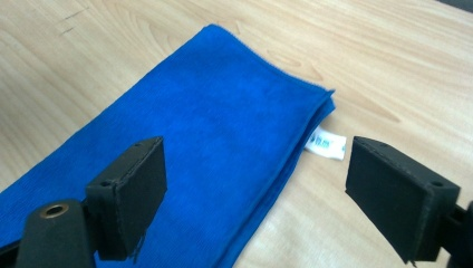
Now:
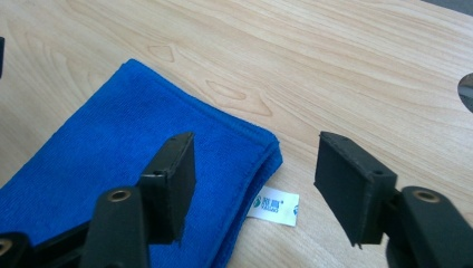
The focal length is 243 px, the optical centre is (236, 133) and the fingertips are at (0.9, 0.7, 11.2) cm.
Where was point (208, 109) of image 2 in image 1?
[273, 68]
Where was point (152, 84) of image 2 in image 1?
[229, 43]
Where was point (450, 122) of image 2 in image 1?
out of view
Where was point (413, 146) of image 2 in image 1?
[442, 113]
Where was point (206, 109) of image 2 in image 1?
[272, 68]
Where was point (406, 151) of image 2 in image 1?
[436, 115]
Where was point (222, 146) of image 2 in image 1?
[284, 96]
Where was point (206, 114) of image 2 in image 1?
[272, 71]
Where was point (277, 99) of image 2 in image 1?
[326, 69]
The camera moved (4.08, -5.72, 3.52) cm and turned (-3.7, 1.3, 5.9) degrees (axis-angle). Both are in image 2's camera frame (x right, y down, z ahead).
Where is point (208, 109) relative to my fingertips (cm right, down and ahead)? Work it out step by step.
Same point in image 1: (273, 68)
Lens distortion: small
Corrected for the turn = (273, 68) rotated by (3.7, -1.3, -5.9) degrees = (260, 48)
Parallax in y = 48 - 109 = -61 px
Pixels from centre = 48 - 133 = -85 px
Depth = (focal length · move down - pixels from centre · move ahead) / parallax = (243 · (-5.72) - (-85) · 3.52) / (-61) = (-1389.96 - (-299.2)) / (-61) = -1090.76 / (-61) = 17.9 cm
Right of the camera = (x - centre x) · depth / focal length = (208 - 236) · 17.9 / 243 = -2.1 cm
Down from the camera = (y - centre y) · depth / focal length = (109 - 133) · 17.9 / 243 = -1.8 cm
From the fingertips = (right, down, depth) - fingertips = (-2.1, -1.8, 17.9) - (0.9, 0.7, 11.2) = (-3.0, -2.5, 6.7) cm
Would the fingertips close on that exact spot? no
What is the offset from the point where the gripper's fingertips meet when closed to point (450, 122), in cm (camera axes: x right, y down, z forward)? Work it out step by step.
Same point in image 1: out of view, so can't triangulate
Depth by eye ≈ 17.6 cm
Right of the camera ≈ 15.7 cm
Down from the camera ≈ -0.8 cm
From the fingertips = (right, down, depth) - fingertips = (15.7, -0.8, 17.6) - (0.9, 0.7, 11.2) = (14.8, -1.5, 6.4) cm
Would the fingertips close on that exact spot? no
